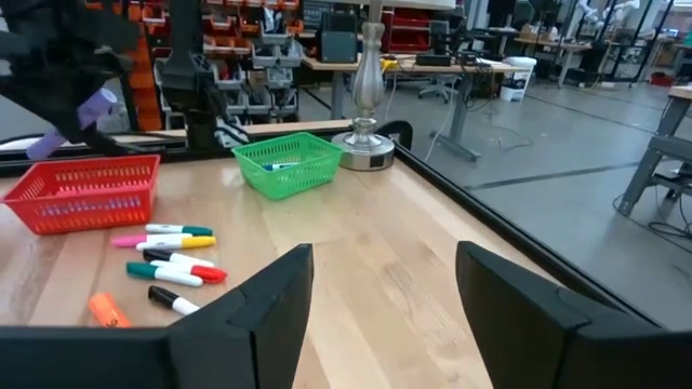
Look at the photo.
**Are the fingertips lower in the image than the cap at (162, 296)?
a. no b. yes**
a

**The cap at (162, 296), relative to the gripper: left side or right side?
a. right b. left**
b

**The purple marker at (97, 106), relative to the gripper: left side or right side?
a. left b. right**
a

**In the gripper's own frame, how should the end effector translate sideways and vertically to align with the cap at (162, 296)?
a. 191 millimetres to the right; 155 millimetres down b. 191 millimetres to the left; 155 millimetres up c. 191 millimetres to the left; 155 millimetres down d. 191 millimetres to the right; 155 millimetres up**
c

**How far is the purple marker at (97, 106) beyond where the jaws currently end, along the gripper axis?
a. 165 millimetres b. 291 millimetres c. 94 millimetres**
b

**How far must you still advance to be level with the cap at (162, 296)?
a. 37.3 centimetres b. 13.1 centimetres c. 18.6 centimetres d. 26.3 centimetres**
c

